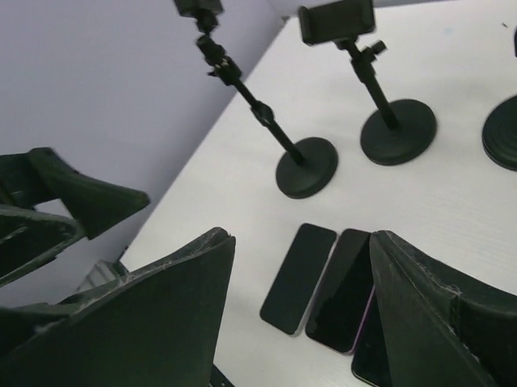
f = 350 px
Horizontally, the phone stand at pixel [398, 131] is offset from the gripper to the right.
From the end effector fingertips to the dark phone at pixel [370, 364] it is 11.2 inches.
The along-axis distance from the fingertips to the phone stand at pixel [398, 131] works out to 11.8 inches.
